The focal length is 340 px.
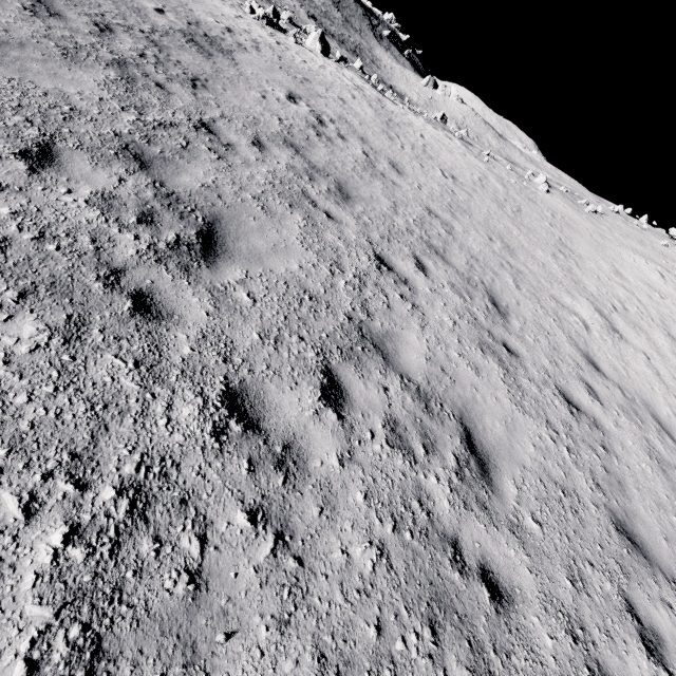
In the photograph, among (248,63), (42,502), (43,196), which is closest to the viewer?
(42,502)

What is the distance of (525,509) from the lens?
3857mm

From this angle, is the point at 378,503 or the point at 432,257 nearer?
the point at 378,503

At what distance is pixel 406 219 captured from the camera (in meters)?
8.12

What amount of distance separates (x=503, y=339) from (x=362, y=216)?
12.2 feet

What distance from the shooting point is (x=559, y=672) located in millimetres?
2848

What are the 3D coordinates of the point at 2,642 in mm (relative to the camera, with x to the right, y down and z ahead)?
(-1582, 1438, 1595)

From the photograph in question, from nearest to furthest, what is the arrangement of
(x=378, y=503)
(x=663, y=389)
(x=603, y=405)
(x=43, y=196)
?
(x=378, y=503) → (x=43, y=196) → (x=603, y=405) → (x=663, y=389)

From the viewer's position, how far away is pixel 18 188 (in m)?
3.30

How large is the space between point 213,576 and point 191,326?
2062mm

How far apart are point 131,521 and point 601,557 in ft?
16.1

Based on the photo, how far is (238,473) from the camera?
2.61m

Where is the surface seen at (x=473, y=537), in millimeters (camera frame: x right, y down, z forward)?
(1329, 1950, 3311)

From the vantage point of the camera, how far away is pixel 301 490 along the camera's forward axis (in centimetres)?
277

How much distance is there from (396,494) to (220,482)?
1641 mm

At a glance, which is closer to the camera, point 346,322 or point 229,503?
point 229,503

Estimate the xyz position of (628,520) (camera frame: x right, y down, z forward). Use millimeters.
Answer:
(3965, 2483, 4605)

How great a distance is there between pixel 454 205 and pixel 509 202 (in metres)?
4.75

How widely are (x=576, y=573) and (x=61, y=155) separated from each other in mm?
7358

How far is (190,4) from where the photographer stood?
42.3 ft

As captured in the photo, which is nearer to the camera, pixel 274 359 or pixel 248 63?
pixel 274 359

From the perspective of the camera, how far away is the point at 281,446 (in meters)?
2.93

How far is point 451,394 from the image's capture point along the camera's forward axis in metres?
4.59
